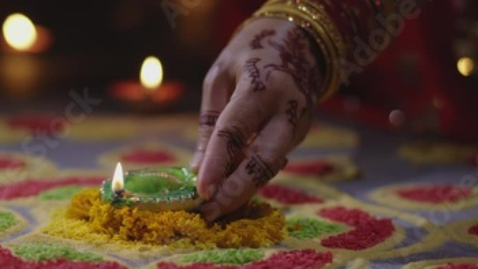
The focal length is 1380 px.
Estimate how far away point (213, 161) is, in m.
0.929
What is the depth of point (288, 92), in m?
0.978
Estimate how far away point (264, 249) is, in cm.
93.7
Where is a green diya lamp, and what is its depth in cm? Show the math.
Location: (153, 189)
Opposite edges: (100, 189), (197, 190)
Apparent span = sqrt((197 - 100)^2 + (190 - 189)^2) = 97 px
Real span: about 6.8 cm
Depth = focal length * real span / apparent span = 1380 * 6.8 / 97 = 96.7 cm
